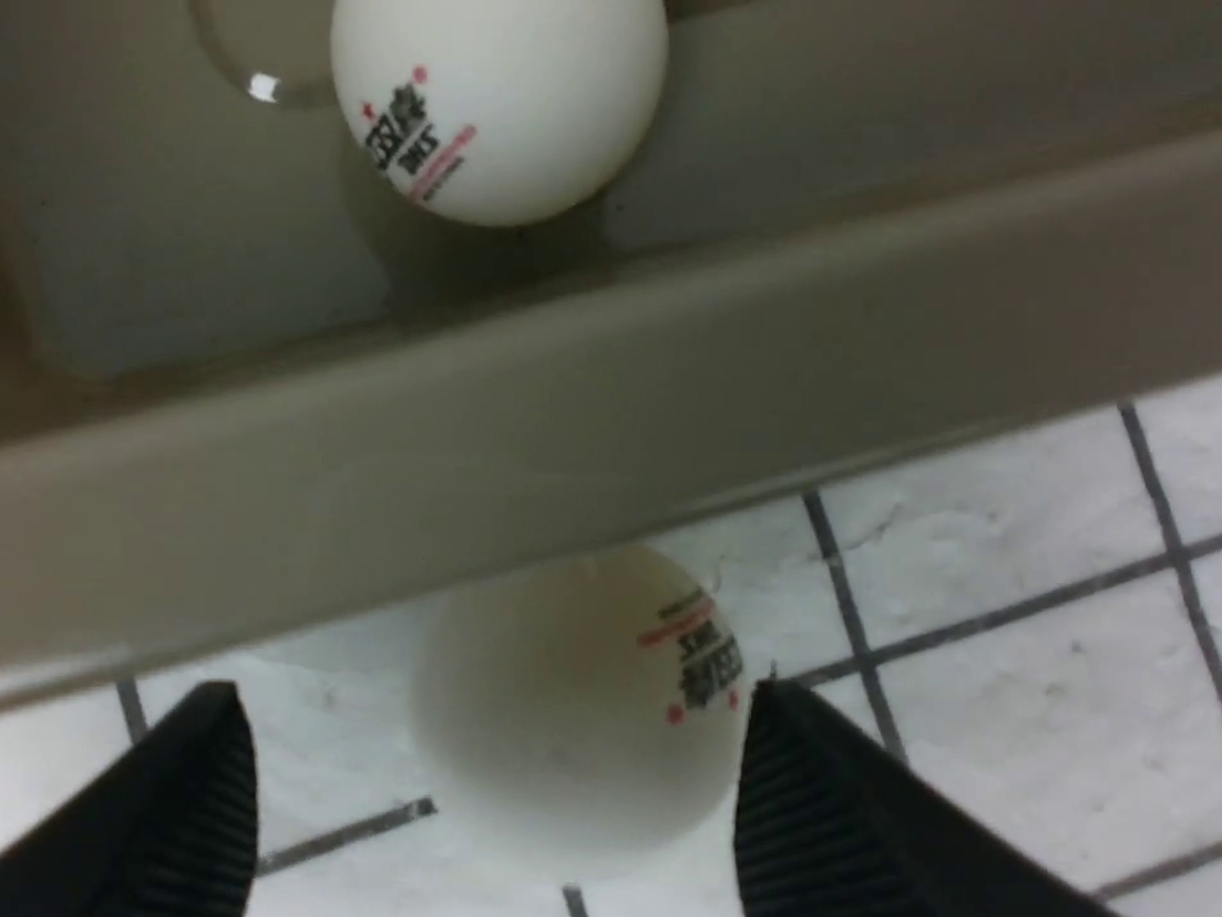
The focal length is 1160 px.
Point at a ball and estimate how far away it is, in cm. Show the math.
Pixel: (498, 91)
Edge pixels: (343, 113), (654, 113)
Span in the image = 654 - 343 = 311 px
Actual span ~ 3.6 cm
Distance from the camera = focal length * actual span / span in the image = 1160 * 3.6 / 311 = 13.4 cm
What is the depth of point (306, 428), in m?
0.063
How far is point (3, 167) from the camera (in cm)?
14.8
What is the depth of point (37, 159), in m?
0.148
